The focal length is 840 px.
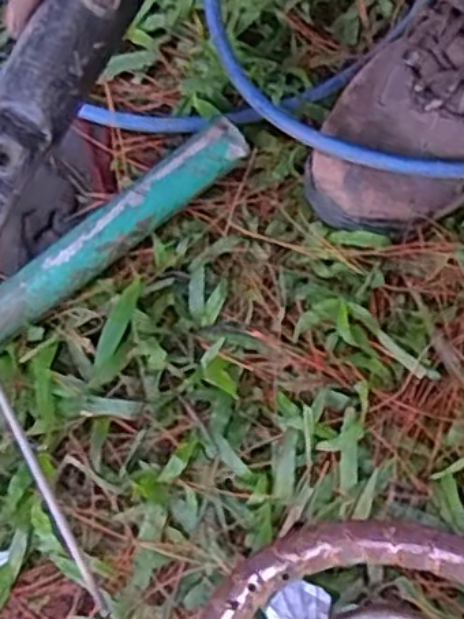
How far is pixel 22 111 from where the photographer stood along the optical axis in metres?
0.32

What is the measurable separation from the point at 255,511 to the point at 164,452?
0.07 metres

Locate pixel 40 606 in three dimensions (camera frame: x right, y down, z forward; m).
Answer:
(-0.107, 0.164, 0.481)

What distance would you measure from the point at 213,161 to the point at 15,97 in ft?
0.70

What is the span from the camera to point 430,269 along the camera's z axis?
52.3 cm

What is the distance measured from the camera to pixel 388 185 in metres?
0.51

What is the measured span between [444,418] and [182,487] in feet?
0.52

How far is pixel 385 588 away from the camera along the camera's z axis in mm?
456

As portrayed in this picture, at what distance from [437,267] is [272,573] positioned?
229 millimetres

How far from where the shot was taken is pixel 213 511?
48.1cm

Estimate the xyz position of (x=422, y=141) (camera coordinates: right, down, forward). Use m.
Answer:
(0.117, -0.103, 0.506)

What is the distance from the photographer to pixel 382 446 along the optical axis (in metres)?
0.49

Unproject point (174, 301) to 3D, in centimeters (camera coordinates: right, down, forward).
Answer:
(-3.6, -0.6, 52.6)

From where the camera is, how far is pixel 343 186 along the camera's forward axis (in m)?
0.51

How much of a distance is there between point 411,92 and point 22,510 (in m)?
0.33

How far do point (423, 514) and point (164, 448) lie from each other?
15.5cm

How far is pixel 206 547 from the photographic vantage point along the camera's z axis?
1.560ft

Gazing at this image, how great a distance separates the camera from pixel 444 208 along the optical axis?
54.0 cm
